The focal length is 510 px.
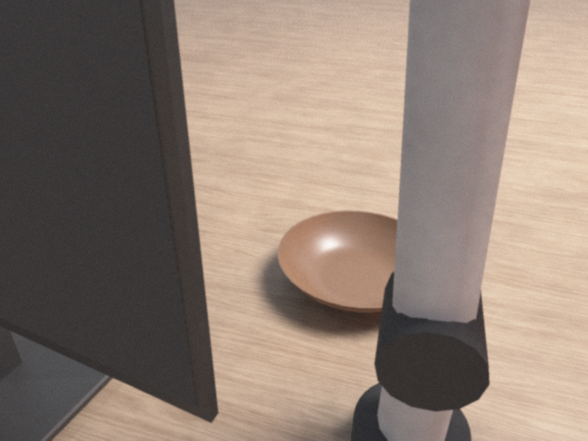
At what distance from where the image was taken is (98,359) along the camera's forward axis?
33.5 cm

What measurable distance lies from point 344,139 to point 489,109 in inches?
27.93

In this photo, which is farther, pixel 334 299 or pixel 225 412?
pixel 334 299

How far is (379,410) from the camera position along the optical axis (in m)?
0.398

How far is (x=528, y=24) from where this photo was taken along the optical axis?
1779mm

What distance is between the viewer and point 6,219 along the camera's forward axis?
30.0 cm

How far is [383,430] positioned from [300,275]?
227 mm

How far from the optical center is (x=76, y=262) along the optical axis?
0.289 metres

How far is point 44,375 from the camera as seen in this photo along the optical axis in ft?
1.536

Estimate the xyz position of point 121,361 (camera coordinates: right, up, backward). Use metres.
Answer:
(-0.108, -0.088, -0.322)

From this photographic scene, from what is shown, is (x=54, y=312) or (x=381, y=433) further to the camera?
(x=381, y=433)

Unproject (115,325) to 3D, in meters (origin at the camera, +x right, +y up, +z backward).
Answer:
(-0.106, -0.063, -0.305)

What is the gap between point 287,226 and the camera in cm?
69.8

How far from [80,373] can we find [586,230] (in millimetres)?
647

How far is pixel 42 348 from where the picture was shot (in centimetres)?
49.6

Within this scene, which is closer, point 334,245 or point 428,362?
point 428,362
